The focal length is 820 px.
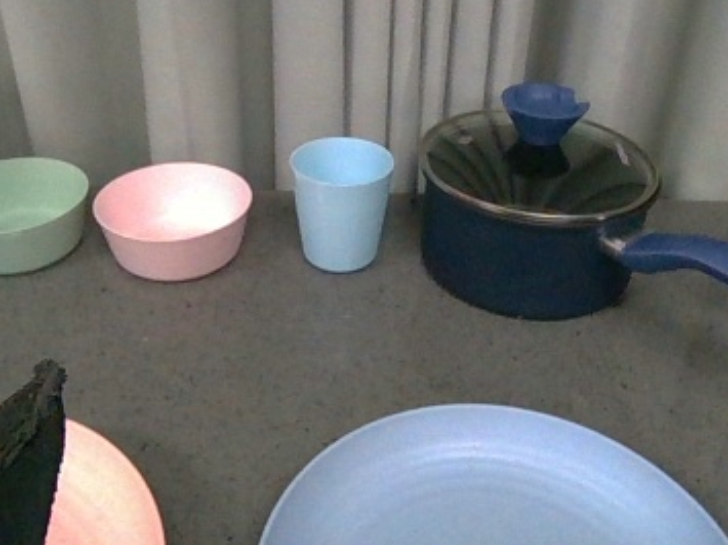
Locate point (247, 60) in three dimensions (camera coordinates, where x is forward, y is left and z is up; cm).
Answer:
(68.4, 10.0, 18.1)

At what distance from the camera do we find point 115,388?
0.505m

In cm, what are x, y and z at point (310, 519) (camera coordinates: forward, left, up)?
(40.6, 2.6, -12.0)

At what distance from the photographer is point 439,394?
0.513 meters

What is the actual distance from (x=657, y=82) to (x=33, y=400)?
70.8cm

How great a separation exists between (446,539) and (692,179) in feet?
1.517

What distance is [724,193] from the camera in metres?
0.736

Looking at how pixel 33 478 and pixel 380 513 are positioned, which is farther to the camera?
pixel 380 513

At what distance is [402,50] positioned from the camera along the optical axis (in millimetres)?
641

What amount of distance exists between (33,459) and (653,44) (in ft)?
2.239

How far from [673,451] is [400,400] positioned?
0.522 feet

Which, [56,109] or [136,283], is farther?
[56,109]

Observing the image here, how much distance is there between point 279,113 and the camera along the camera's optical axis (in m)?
0.693

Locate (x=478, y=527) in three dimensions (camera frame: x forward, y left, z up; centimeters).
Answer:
(42.2, -5.7, -12.8)

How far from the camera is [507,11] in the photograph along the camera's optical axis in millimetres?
635

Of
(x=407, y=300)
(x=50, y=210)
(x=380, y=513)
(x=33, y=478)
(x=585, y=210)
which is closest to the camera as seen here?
(x=33, y=478)

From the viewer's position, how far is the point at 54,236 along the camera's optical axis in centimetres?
59.8

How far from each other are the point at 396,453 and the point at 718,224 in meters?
0.404

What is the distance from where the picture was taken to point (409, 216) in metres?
0.692

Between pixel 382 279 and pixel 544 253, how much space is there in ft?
0.418

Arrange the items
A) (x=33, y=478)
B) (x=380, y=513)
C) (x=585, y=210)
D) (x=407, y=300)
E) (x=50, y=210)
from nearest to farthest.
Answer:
1. (x=33, y=478)
2. (x=380, y=513)
3. (x=585, y=210)
4. (x=407, y=300)
5. (x=50, y=210)

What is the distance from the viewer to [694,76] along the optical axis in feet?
2.296

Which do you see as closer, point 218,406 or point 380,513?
point 380,513
